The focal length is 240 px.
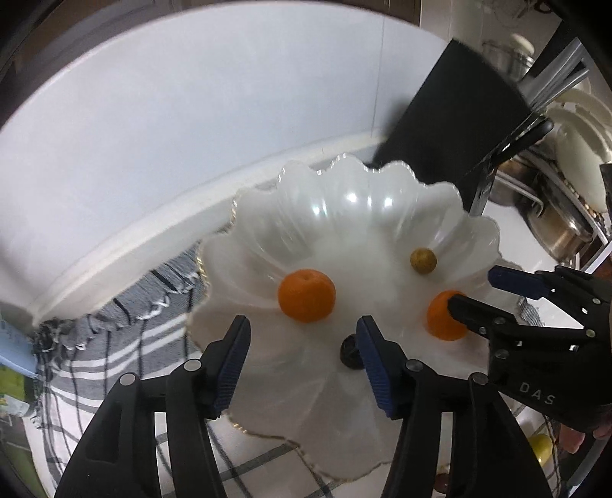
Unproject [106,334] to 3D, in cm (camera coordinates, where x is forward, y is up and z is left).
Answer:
(19.0, -8.4, 22.5)

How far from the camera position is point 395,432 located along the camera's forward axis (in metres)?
0.143

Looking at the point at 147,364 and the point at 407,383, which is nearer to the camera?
the point at 407,383

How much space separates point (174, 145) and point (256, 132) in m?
0.089

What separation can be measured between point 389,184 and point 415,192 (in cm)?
3.1

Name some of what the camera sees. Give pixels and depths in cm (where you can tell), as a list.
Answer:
- yellow fruit (541, 446)
- white scalloped bowl (344, 199): 24.6 cm
- grey striped cloth (126, 336): 19.1 cm
- dark plum (349, 352): 16.7 cm
- small yellow-green fruit (422, 260): 21.2 cm

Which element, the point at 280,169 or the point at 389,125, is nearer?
the point at 280,169

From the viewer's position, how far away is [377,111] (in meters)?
0.287

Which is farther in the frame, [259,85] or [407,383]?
[259,85]

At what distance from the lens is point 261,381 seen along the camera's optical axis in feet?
0.480

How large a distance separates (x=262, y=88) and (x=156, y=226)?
0.182 m

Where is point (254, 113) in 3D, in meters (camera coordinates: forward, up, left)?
(0.204, 0.150, 0.050)

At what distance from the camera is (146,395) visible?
6.1 cm

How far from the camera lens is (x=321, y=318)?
0.188 m

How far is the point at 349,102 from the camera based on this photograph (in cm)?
25.3

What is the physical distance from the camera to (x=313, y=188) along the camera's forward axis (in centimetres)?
23.6

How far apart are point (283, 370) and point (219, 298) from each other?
0.073 meters

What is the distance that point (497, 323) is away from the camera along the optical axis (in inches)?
3.65
